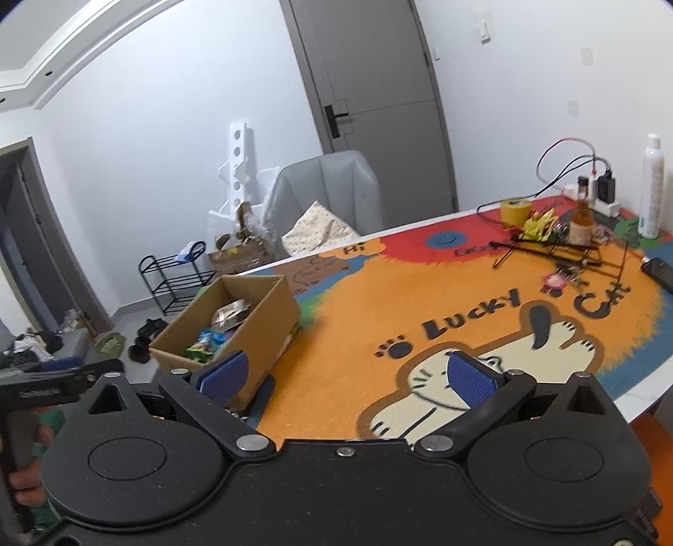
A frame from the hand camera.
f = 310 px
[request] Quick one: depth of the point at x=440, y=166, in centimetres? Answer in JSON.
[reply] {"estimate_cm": 215.3}
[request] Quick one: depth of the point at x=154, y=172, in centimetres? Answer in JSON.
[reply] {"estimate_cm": 201.7}
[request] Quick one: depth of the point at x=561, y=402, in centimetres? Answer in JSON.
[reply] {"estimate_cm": 6.5}
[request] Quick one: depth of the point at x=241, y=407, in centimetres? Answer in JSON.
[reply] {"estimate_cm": 40.0}
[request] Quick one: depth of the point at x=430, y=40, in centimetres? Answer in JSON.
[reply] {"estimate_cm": 161.9}
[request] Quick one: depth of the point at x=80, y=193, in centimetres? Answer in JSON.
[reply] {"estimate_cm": 199.8}
